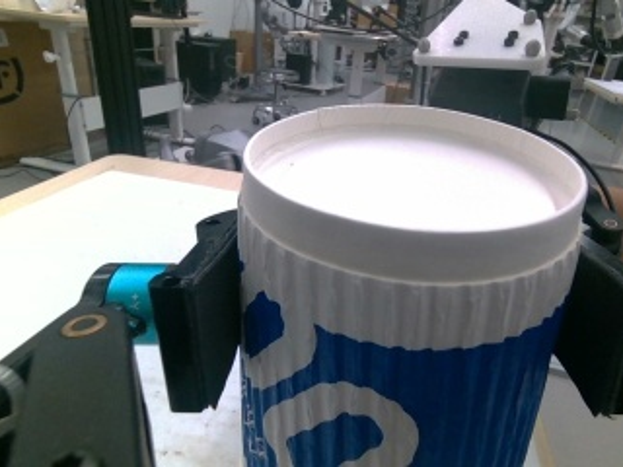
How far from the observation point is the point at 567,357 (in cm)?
8.6

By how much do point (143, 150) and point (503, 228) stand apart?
146.9 centimetres

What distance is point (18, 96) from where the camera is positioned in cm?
221.9

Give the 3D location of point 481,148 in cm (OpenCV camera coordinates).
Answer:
(4.4, -2.2, 10.6)

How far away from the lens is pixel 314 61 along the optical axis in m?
5.106

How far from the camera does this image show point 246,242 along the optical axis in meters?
0.083

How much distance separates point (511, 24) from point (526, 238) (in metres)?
0.152

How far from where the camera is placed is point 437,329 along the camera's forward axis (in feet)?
0.216

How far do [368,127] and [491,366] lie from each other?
77mm

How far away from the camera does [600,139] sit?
11.579ft

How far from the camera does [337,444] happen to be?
0.078m

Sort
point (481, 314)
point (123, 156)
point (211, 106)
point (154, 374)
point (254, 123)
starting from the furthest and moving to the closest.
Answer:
point (211, 106) > point (254, 123) > point (123, 156) > point (154, 374) > point (481, 314)

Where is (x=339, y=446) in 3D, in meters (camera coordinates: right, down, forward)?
(0.005, 0.039, 0.078)

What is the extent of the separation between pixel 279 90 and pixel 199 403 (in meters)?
3.487

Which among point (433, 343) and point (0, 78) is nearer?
point (433, 343)

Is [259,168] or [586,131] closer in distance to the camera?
[259,168]

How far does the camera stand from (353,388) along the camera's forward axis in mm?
73

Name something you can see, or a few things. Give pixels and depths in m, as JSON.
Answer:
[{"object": "cup", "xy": [413, 292], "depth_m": 0.064}]
